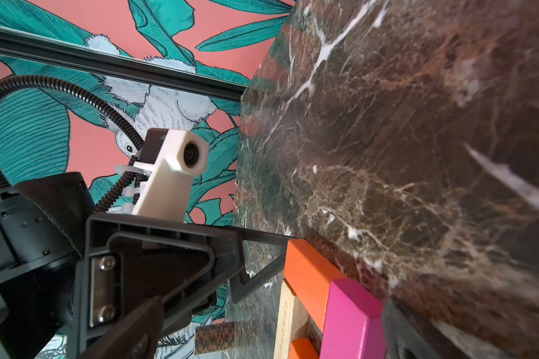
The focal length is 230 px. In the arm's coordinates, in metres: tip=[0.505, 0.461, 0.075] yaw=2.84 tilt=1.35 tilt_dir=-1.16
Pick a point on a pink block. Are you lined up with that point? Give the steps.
Pink block: pixel (353, 347)
Where the gripper would land if it went straight down: (351, 305)
Gap right in the picture ≈ -0.002 m
Gap up in the picture ≈ -0.016 m
Picture right, in the arm's axes = (cos(yaw), sin(yaw)) = (cos(2.84), sin(2.84)) = (-0.955, 0.297)
Picture up, in the arm's axes = (-sin(yaw), cos(yaw)) = (-0.297, -0.955)
Move = gap right · picture right + gap up · picture up = -0.002 · (-0.955, 0.297) + (-0.016) · (-0.297, -0.955) = (0.007, 0.015) m
Goal = tip + move = (0.505, 0.461) + (0.007, 0.015) = (0.512, 0.476) m
Length of the move = √(0.007² + 0.015²) = 0.017 m
Lined up (within 0.02 m)? 0.017 < 0.02, so yes
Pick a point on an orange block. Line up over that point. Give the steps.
Orange block: pixel (310, 272)
Where the gripper would land if it went straight down: (351, 305)
Gap right in the picture ≈ -0.036 m
Gap up in the picture ≈ 0.013 m
Picture right, in the arm's axes = (cos(yaw), sin(yaw)) = (cos(2.84), sin(2.84)) = (-0.955, 0.297)
Picture up, in the arm's axes = (-sin(yaw), cos(yaw)) = (-0.297, -0.955)
Move = gap right · picture right + gap up · picture up = -0.036 · (-0.955, 0.297) + 0.013 · (-0.297, -0.955) = (0.031, -0.023) m
Goal = tip + move = (0.505, 0.461) + (0.031, -0.023) = (0.536, 0.438) m
Length of the move = √(0.031² + (-0.023)²) = 0.039 m
Lined up before the move (within 0.02 m)? 0.039 ≥ 0.02, so no
